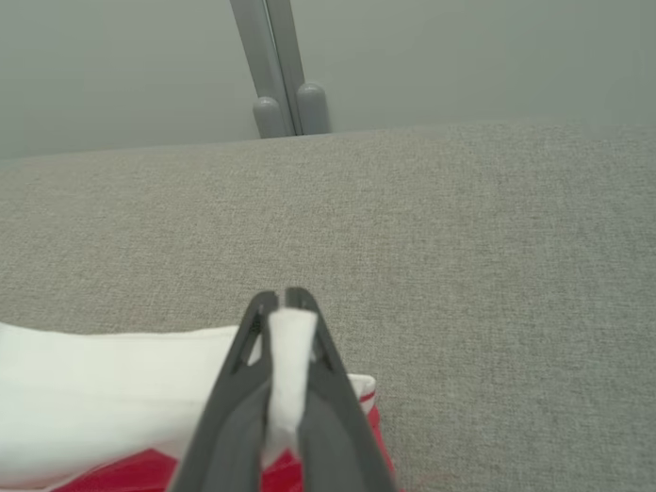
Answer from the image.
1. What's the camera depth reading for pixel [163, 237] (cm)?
28.5 centimetres
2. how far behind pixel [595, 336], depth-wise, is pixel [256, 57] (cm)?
38.9 centimetres
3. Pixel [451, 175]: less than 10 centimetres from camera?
no
